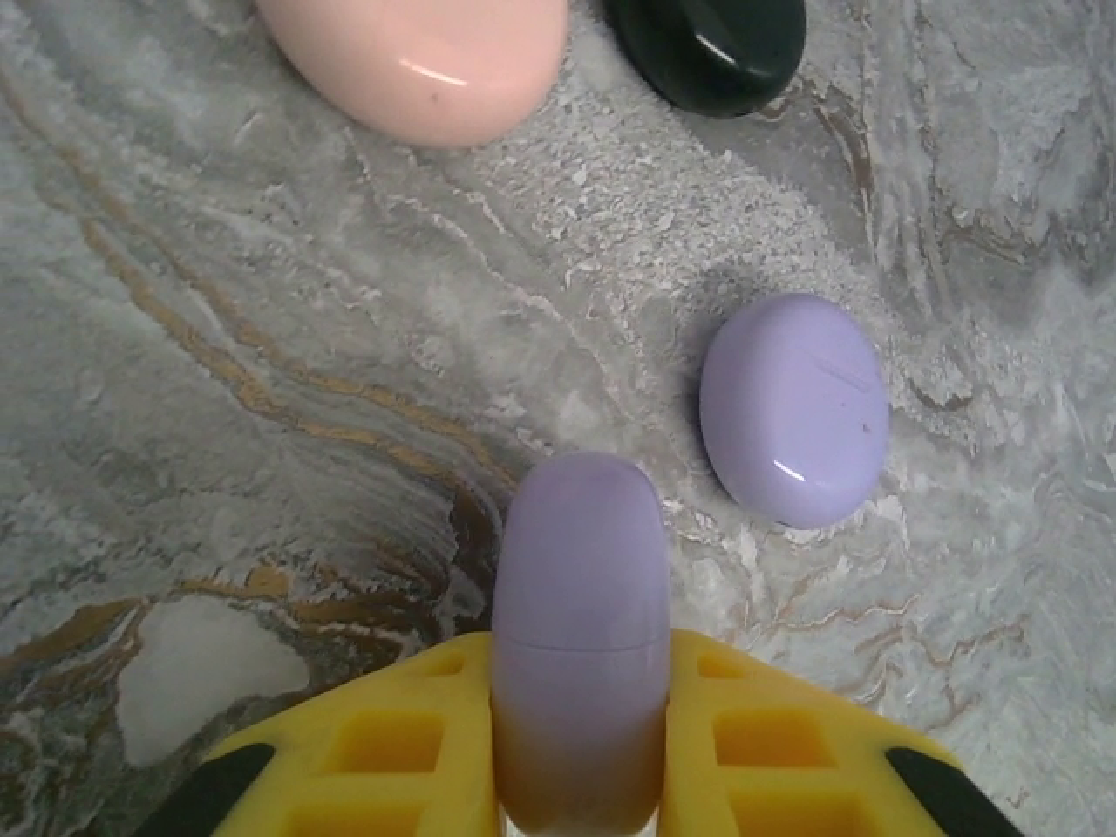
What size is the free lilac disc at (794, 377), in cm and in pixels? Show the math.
Actual size ≈ 4.8 cm
Edges: (794, 293), (794, 527)
Size in pixels = 527 − 293 = 234 px
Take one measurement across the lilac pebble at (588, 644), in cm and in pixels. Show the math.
Actual size ≈ 1.8 cm
Edges: (494, 644), (668, 644)
Size in pixels = 668 − 494 = 174 px
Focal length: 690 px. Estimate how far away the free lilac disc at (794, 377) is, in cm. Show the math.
Distance from the camera = focal length × actual size / size in pixels = 690 × 4.8 / 234 = 14.2 cm
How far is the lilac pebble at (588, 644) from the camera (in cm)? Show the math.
Distance from the camera = focal length × actual size / size in pixels = 690 × 1.8 / 174 = 7.1 cm
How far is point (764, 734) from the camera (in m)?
0.069
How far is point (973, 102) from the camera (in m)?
0.250
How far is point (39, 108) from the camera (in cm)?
8.1
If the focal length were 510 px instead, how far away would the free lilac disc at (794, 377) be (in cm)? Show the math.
Distance from the camera = focal length × actual size / size in pixels = 510 × 4.8 / 234 = 10.5 cm
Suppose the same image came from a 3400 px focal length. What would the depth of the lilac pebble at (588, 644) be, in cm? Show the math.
Distance from the camera = focal length × actual size / size in pixels = 3400 × 1.8 / 174 = 35.2 cm
